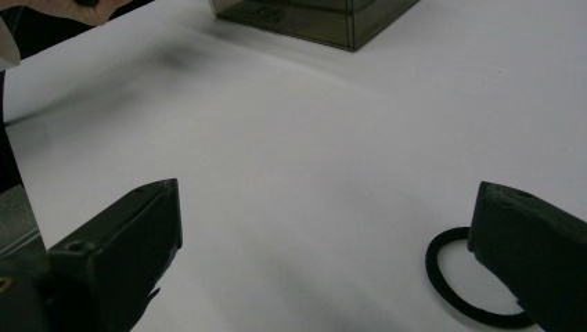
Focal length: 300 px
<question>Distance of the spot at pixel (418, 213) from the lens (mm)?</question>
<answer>163 mm.</answer>
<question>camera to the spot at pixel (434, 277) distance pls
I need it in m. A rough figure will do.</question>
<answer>0.14 m.</answer>
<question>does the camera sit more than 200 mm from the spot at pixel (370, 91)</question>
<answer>Yes.</answer>
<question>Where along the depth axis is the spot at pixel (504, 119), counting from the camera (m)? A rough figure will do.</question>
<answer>0.19 m.</answer>
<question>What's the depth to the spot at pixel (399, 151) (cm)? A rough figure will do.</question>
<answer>19 cm.</answer>
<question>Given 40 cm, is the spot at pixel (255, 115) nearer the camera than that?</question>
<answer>Yes.</answer>
